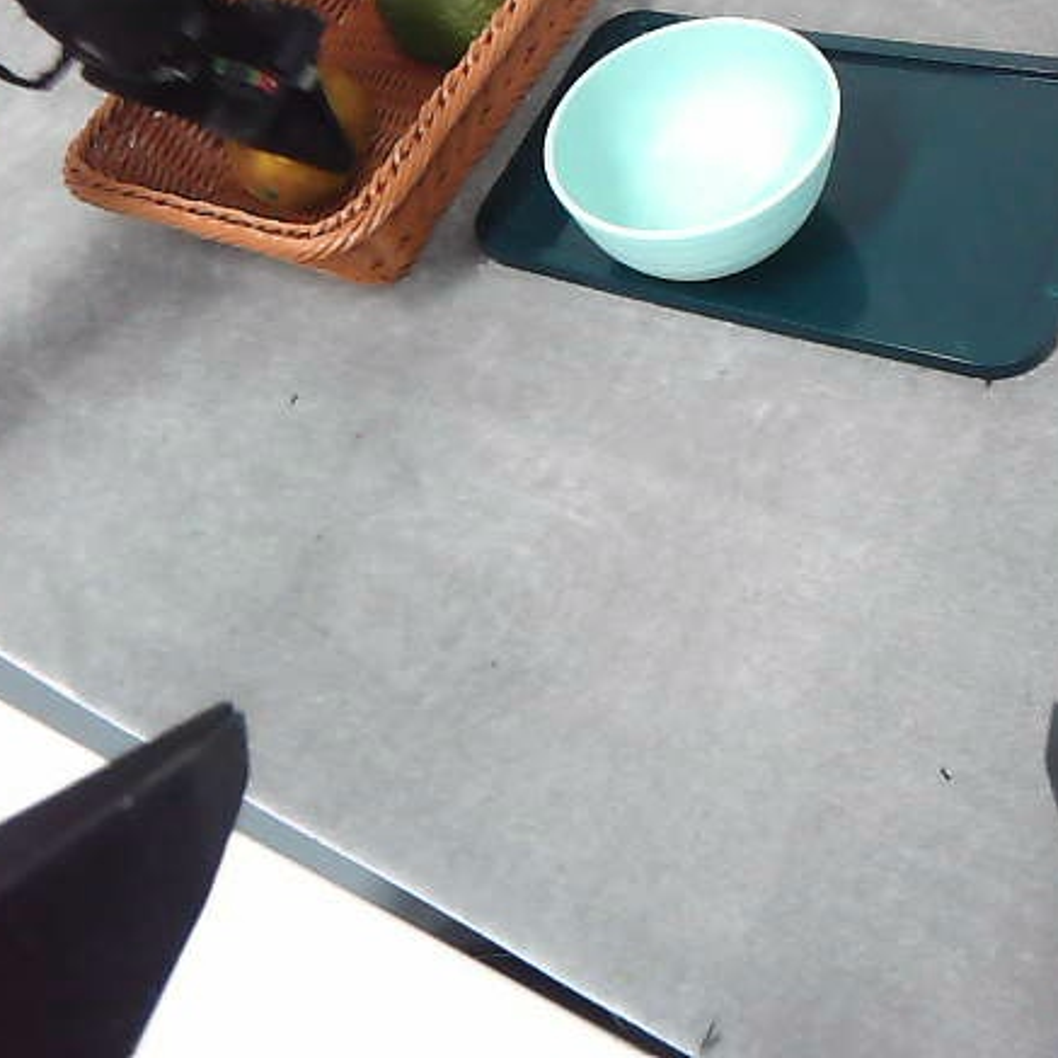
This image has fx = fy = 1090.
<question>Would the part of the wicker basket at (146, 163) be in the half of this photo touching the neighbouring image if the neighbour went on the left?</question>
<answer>Yes.</answer>
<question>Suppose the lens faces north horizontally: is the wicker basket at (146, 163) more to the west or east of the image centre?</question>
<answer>West.</answer>
